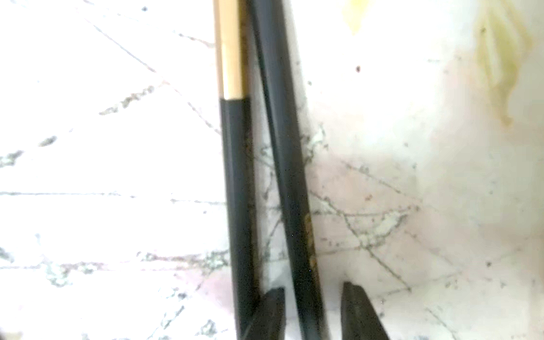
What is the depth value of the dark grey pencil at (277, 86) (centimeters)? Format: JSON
{"answer_cm": 7.7}
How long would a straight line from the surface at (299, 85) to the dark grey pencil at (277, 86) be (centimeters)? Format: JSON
{"answer_cm": 0.6}
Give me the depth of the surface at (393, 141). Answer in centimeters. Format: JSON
{"answer_cm": 8.4}
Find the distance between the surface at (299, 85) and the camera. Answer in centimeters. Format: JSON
{"answer_cm": 8.0}
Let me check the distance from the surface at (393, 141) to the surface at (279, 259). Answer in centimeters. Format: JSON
{"answer_cm": 4.5}
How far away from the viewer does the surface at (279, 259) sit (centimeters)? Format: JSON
{"answer_cm": 9.9}
